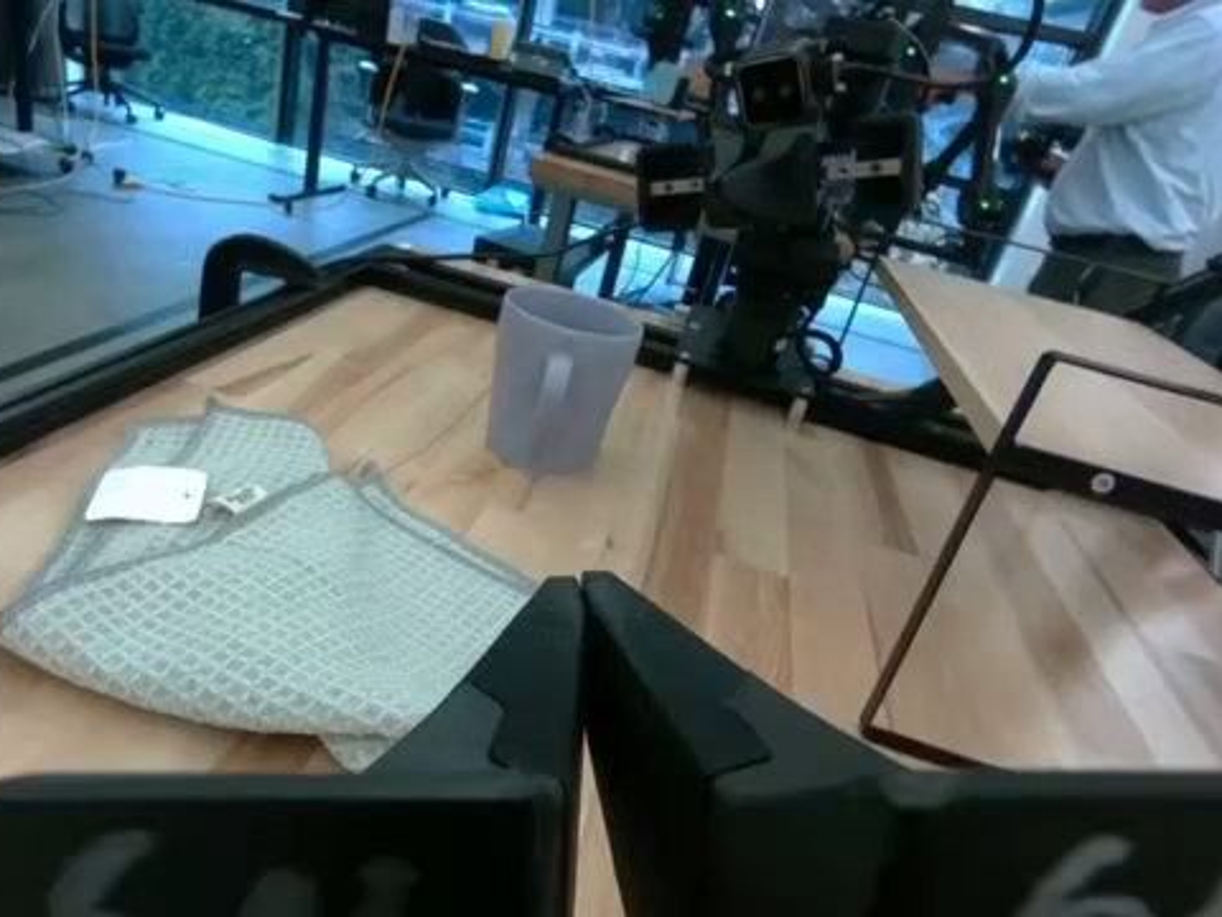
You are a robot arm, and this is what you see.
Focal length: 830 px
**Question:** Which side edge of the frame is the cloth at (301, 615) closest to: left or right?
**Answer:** left

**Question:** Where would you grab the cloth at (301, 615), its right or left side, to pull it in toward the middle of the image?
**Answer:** right

